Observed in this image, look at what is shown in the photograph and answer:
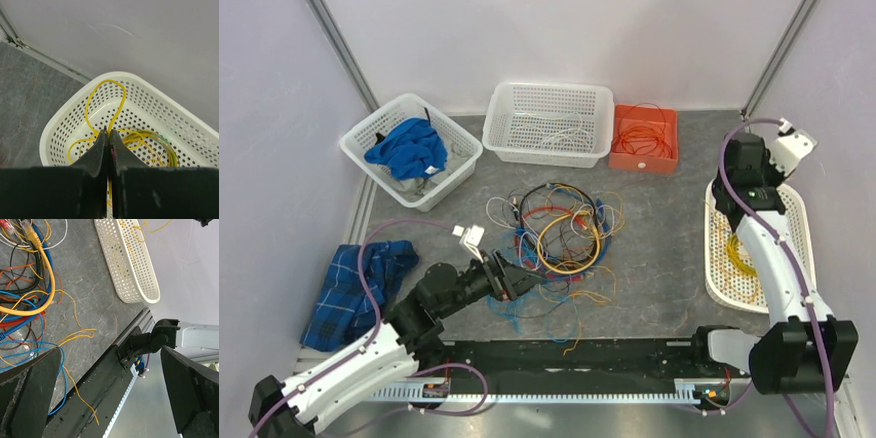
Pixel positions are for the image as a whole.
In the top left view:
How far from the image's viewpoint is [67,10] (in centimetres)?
33.0

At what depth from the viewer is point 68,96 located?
437 mm

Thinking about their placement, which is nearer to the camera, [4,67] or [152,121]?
[152,121]

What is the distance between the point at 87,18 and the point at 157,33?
13.3 centimetres

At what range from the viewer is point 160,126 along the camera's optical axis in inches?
15.40

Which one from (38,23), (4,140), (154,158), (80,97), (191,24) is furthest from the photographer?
(38,23)

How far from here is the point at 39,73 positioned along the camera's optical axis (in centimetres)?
46.4

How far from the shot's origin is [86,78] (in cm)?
46.6

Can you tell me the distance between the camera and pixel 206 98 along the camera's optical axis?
1.061 ft

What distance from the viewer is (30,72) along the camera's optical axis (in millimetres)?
465

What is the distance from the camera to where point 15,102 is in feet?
1.419

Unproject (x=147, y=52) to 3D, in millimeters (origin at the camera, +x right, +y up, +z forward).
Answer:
(66, 100, 310)

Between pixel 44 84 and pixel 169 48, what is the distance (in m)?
0.314

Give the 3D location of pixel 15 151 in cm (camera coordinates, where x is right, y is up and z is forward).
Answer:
(-20.4, -9.1, 38.7)

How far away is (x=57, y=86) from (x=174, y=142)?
1.003 feet

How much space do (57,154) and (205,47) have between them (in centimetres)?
29.8

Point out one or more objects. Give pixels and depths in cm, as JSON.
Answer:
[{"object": "white oval basket", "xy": [58, 132], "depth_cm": 33.6}]

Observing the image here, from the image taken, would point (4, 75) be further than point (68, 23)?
Yes
